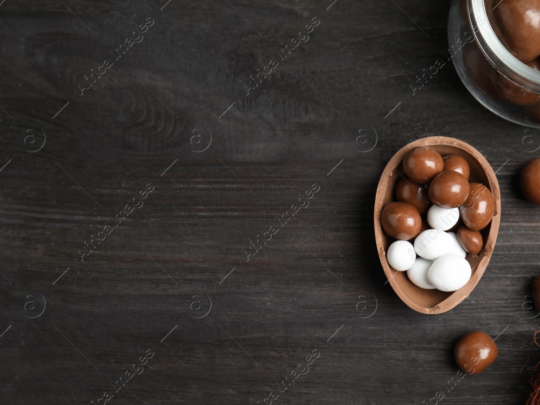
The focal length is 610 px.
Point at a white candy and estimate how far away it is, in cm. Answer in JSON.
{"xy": [449, 273], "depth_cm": 29.2}
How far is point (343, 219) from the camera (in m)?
0.323
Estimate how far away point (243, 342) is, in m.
0.325
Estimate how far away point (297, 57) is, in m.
0.323
